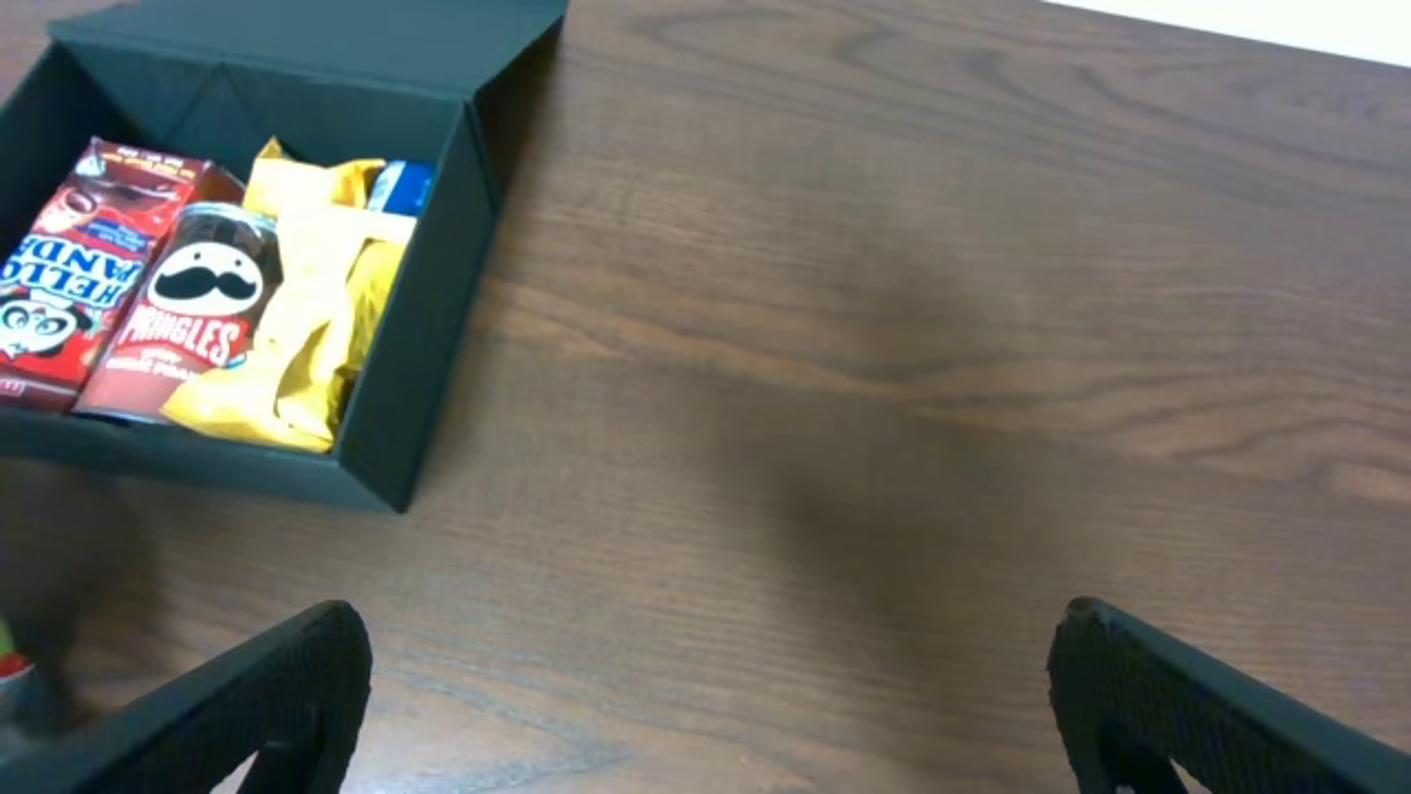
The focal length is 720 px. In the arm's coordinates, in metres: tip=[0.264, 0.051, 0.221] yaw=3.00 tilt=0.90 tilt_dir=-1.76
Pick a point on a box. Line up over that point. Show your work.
Box: at (173, 76)
Going straight down, the gripper lands at: (663, 722)
Error right in the image ≈ -0.249 m
Error up in the image ≈ 0.279 m
Image right, in the arm's axes = (cos(yaw), sin(yaw)) = (cos(3.00), sin(3.00)) = (-0.990, 0.141)
Image up, in the arm's axes = (-sin(yaw), cos(yaw)) = (-0.141, -0.990)
Move = error right × image right + error up × image up = -0.249 × (-0.990, 0.141) + 0.279 × (-0.141, -0.990) = (0.207, -0.311) m
New position = tip + move = (0.264, 0.051) + (0.207, -0.311) = (0.471, -0.260) m
Distance to move = √(0.207² + (-0.311)²) = 0.374 m
Lined up before moving (within 0.02 m)? 0.374 ≥ 0.02, so no
